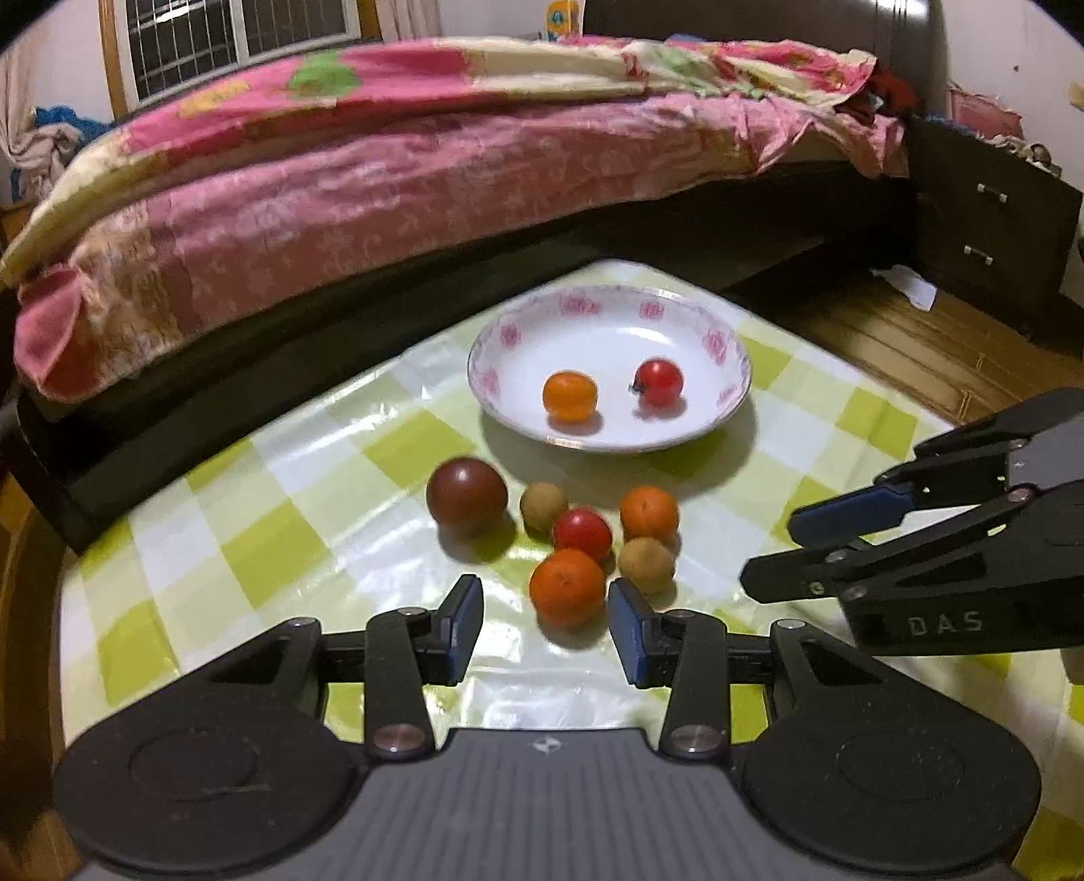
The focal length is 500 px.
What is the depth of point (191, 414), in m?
0.286
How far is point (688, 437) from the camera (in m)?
0.259
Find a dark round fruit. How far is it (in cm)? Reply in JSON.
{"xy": [466, 497], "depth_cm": 24.4}
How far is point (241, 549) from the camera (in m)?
0.256
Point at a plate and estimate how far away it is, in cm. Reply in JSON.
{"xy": [719, 346], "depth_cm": 33.0}
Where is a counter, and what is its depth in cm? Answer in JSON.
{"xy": [326, 516], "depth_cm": 27.6}
